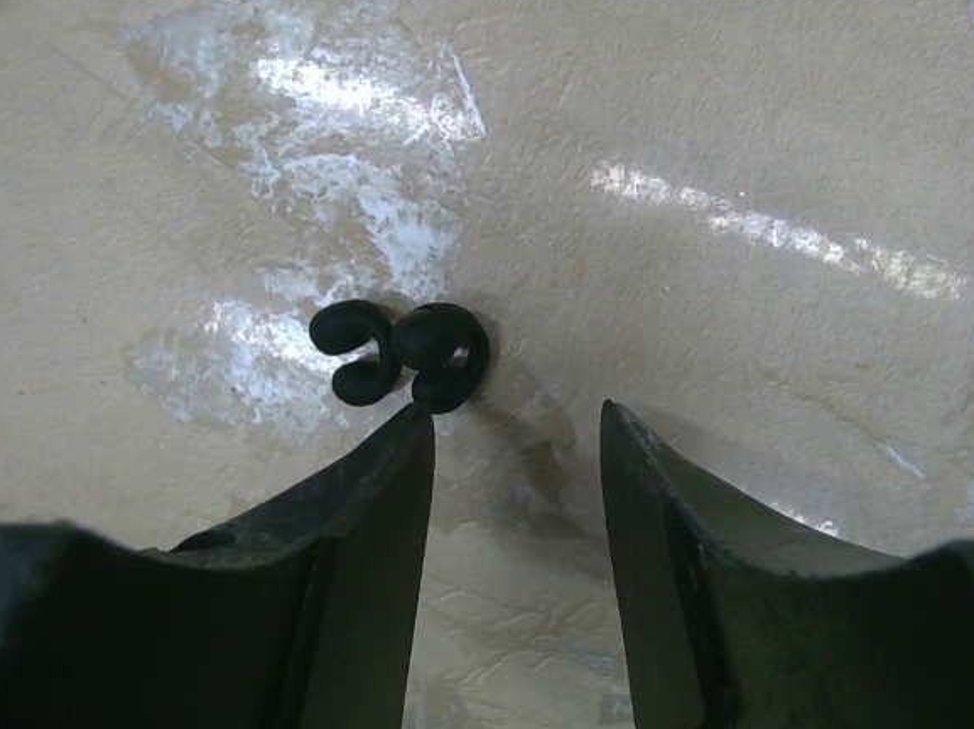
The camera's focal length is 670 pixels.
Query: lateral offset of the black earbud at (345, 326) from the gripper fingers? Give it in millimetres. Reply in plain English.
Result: Roughly 42 millimeters left.
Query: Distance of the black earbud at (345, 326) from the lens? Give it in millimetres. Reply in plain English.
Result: Depth: 165 millimeters.
